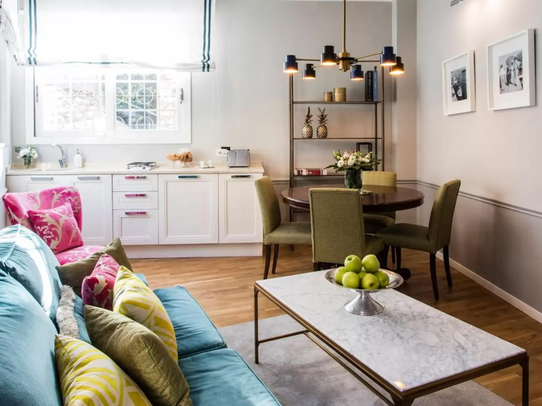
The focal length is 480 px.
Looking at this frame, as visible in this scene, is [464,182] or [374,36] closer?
[464,182]

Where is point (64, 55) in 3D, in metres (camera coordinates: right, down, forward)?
(-2.05, -1.46, 4.65)

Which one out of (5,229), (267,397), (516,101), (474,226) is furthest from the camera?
(474,226)

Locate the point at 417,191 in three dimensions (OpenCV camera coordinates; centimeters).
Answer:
(120, -10, 401)

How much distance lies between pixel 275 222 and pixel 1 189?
2265mm

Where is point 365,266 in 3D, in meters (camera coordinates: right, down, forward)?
(0.38, 0.26, 1.98)

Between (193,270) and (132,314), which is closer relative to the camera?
(132,314)

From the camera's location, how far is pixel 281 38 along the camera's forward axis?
200 inches

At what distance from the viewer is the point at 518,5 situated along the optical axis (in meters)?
3.33

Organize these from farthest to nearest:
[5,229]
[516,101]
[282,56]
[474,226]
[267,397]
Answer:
[282,56], [474,226], [516,101], [5,229], [267,397]

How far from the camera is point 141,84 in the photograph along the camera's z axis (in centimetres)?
498

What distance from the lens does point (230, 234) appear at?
189 inches

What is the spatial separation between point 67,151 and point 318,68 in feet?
9.02

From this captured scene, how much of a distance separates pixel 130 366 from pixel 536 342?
2.55 meters

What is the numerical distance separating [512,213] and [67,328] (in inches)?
122

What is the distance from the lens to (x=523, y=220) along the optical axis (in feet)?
11.1

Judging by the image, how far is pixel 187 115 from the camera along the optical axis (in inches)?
197

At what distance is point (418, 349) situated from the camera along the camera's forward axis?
1.71m

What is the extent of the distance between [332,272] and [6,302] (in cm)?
147

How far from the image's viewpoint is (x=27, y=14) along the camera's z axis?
4551mm

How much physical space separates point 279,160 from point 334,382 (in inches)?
124

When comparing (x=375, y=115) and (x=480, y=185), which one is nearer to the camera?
(x=480, y=185)

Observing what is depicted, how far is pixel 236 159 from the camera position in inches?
193
